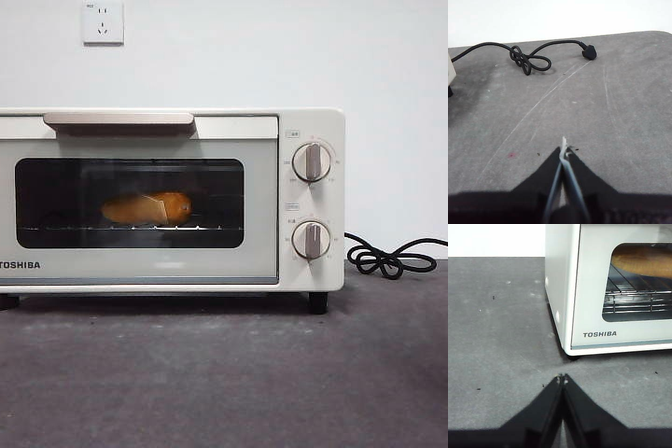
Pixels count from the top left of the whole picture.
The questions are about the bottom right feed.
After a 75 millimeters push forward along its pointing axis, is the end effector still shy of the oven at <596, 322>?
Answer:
yes
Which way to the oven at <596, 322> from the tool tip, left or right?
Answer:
right
